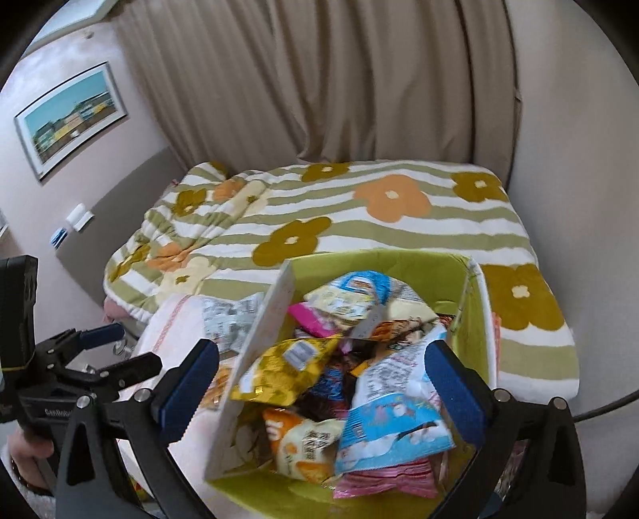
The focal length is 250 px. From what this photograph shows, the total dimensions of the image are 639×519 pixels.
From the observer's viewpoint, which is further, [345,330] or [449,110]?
[449,110]

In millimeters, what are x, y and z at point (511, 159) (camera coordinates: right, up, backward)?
(1016, 607, -911)

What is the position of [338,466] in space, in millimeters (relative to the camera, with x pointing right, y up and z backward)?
(16, -182, -176)

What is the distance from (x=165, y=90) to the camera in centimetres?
103.5

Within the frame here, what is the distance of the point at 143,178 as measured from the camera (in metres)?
1.22

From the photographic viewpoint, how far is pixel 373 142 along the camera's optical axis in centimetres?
121.6

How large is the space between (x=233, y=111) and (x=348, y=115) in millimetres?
720

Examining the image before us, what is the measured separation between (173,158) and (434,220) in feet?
5.75

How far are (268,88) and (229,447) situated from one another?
150.9 cm

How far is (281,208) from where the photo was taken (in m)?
1.06

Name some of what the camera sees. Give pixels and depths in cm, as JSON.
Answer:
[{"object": "blue-and-cream packet", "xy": [352, 296], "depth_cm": 25.3}, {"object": "green box", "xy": [376, 260], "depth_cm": 32.6}]

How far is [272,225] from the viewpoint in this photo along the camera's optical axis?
0.99m

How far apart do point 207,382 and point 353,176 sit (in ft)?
3.63

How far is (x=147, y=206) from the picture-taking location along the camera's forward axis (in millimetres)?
1257

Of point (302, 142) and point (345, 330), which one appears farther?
point (302, 142)

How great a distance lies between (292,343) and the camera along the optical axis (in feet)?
0.83

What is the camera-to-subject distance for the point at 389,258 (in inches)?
12.64

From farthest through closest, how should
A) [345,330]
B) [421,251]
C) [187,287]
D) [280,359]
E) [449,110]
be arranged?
1. [449,110]
2. [187,287]
3. [421,251]
4. [345,330]
5. [280,359]
